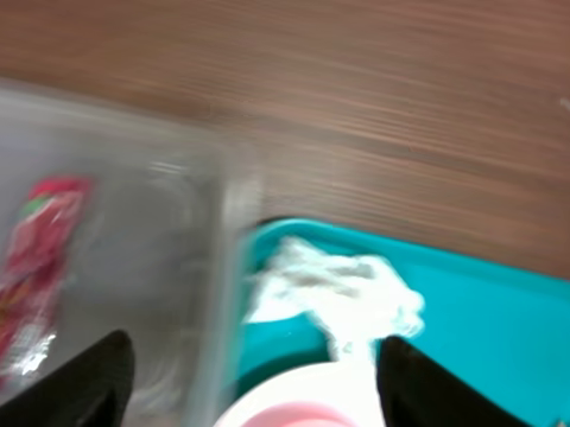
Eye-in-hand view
Q1. Teleop check — nudging the hand 0.068 metres forward, would it still be short of the crumpled napkin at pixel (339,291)?
A1. yes

Q2. tool tip to the small red foil wrapper, distance please
A rough figure will do.
A2. 0.22 metres

Q3. Operator check: the crumpled napkin left or right of TCP?
A3. right

